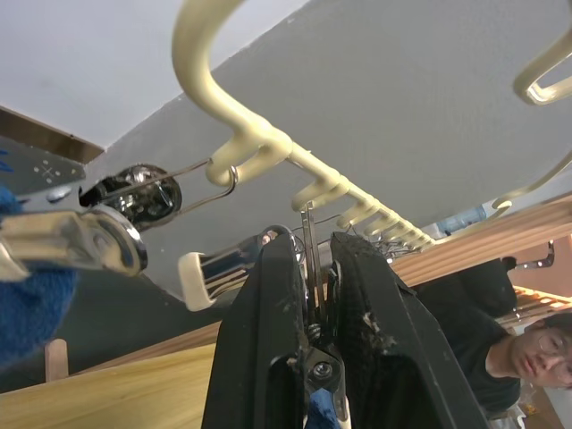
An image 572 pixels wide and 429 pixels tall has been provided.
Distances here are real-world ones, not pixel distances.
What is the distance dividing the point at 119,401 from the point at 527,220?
0.485m

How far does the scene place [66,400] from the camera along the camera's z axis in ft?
0.827

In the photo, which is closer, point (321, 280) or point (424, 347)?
point (424, 347)

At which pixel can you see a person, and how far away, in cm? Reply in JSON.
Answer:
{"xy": [527, 354], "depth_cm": 90.4}

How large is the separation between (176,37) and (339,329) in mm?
74

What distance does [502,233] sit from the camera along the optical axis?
17.51 inches

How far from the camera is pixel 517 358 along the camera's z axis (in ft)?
3.002

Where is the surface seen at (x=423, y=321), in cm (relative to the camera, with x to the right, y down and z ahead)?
(2.7, 2.1, 6.8)

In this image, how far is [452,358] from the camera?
6.2 cm

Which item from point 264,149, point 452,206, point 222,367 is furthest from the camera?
point 452,206

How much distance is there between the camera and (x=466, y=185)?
713 millimetres

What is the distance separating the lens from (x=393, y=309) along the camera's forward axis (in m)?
0.066

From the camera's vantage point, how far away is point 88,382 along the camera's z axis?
26.9cm

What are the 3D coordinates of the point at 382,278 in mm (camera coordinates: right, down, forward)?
(20, 14, 73)

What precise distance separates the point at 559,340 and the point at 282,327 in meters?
1.122

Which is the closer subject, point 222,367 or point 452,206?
point 222,367

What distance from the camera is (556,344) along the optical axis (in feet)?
2.905
